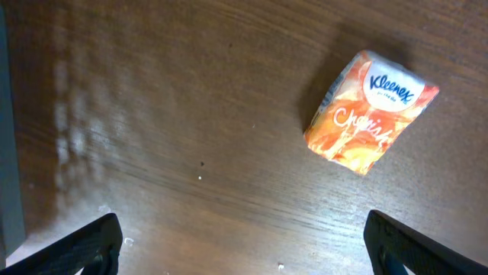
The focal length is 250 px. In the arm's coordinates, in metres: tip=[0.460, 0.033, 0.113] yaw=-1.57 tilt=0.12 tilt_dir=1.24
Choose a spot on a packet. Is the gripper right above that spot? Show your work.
Packet: pixel (378, 95)
Spot straight below the gripper: (260, 120)
Error right in the image ≈ 0.077 m
Error up in the image ≈ 0.031 m
Image right, in the arm's axes = (cos(yaw), sin(yaw)) = (cos(-1.57), sin(-1.57)) = (0.001, -1.000)
Image up, in the arm's axes = (-sin(yaw), cos(yaw)) = (1.000, 0.001)
Move = error right × image right + error up × image up = 0.077 × (0.001, -1.000) + 0.031 × (1.000, 0.001) = (0.031, -0.077) m
Goal = tip + move = (0.460, 0.033) + (0.031, -0.077) = (0.491, -0.044) m
Distance to move = √(0.031² + (-0.077)²) = 0.083 m
Lined up (within 0.02 m)? 0.083 ≥ 0.02, so no
